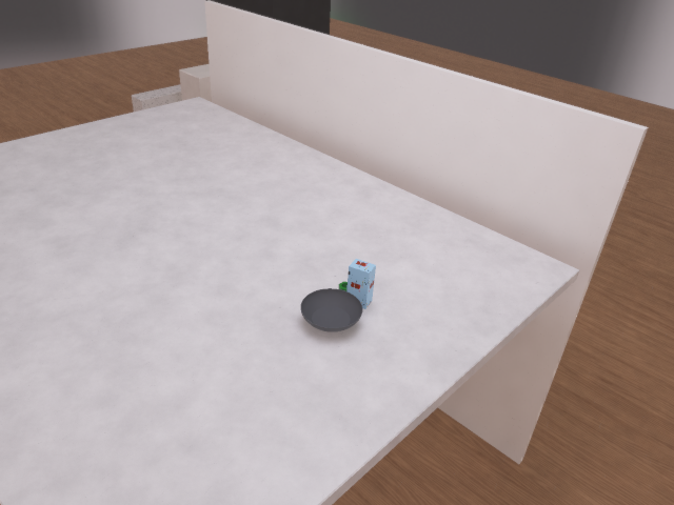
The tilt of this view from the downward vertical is 56°.
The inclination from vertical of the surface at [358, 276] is 1°.
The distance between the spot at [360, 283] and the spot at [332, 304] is 7.2 cm.
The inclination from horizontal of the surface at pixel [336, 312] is 1°.
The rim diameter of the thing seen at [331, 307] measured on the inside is 11.3 cm.
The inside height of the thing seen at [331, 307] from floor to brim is 2.7 cm.
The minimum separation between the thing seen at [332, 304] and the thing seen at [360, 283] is 0.6 cm.
